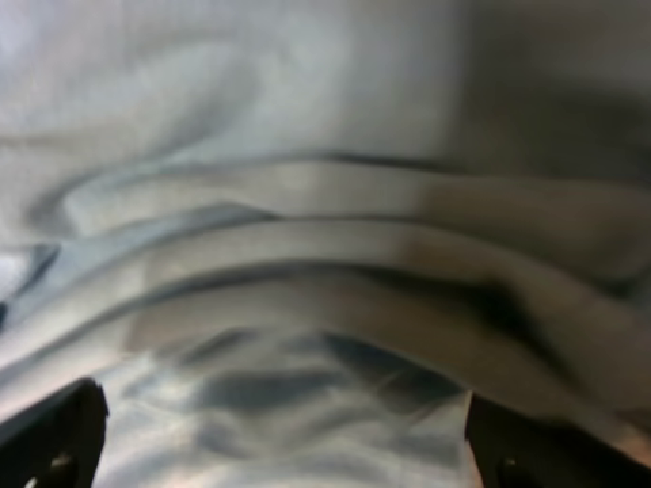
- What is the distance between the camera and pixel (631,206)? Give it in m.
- That's 0.088 meters.
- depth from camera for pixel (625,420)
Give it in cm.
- It's roughly 10.2 centimeters from the lens.
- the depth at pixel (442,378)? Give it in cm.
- Pixel (442,378) sits about 11.1 centimeters away.
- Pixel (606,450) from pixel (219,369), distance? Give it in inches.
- Roughly 3.7 inches in a straight line.
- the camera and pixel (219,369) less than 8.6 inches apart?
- yep
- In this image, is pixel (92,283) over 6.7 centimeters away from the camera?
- yep
